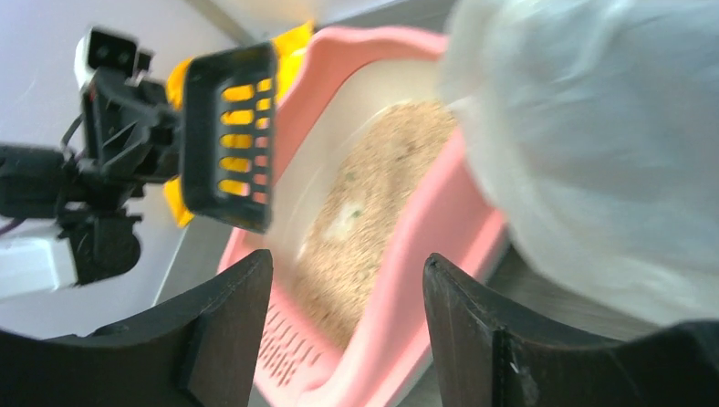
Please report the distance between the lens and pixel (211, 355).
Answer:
About 86 mm.
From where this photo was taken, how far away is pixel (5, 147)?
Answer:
About 350 mm.
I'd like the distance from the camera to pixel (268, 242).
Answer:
About 486 mm.
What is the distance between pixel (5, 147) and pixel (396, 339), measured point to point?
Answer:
About 385 mm.
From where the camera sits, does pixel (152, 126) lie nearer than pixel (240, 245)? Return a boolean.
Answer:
True
